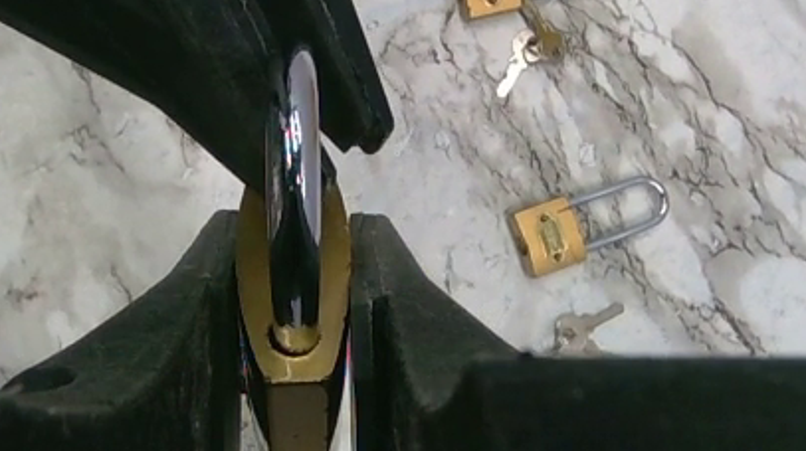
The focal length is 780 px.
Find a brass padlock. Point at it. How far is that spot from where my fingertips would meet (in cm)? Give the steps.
Where the fingertips would meet: at (302, 222), depth ≈ 14.9 cm
Brass padlock: at (553, 242), depth ≈ 33.8 cm
Forward = object depth - fingertip depth = 33.8 - 14.9 = 18.9 cm
Right of the fingertips ≈ 10.0 cm
Down from the fingertips ≈ 3.2 cm
Distance = √(forward² + right² + down²) = √(18.9² + 10.0² + 3.2²) = 21.6 cm
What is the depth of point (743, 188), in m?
0.364
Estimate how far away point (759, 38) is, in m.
0.376
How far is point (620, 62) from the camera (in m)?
0.366
